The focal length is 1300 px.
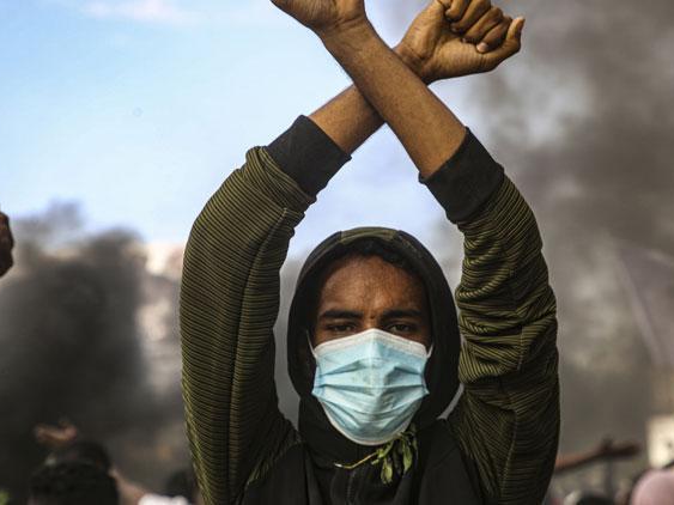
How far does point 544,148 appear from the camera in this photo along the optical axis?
3897 centimetres

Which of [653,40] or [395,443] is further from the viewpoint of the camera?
[653,40]

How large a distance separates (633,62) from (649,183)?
14.2ft

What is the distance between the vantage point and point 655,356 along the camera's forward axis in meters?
36.3

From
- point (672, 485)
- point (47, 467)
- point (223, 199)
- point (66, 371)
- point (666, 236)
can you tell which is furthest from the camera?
point (666, 236)

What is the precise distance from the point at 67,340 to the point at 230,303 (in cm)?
2351

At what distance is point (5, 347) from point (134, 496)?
19864 mm

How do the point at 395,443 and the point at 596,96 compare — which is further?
the point at 596,96

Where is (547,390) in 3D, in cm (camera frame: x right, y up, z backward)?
(38, -25, -233)

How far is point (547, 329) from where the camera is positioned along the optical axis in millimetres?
2249

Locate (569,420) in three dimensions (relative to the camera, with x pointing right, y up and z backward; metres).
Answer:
(6.13, -4.44, -34.32)

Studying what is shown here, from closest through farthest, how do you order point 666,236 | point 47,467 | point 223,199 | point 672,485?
point 223,199, point 47,467, point 672,485, point 666,236

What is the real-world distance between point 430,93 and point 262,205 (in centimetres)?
34

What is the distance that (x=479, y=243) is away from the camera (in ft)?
7.06

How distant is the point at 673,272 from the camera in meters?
37.2

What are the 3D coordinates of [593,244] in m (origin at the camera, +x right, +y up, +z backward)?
(7.48, 0.23, -37.91)

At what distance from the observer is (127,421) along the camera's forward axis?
26546mm

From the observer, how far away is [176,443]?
2779 cm

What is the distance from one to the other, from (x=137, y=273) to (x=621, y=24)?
20.5 meters

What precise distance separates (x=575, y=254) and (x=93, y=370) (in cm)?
1712

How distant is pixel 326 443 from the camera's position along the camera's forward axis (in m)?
2.44

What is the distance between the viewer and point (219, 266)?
2.25 metres

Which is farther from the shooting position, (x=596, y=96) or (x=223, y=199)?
(x=596, y=96)
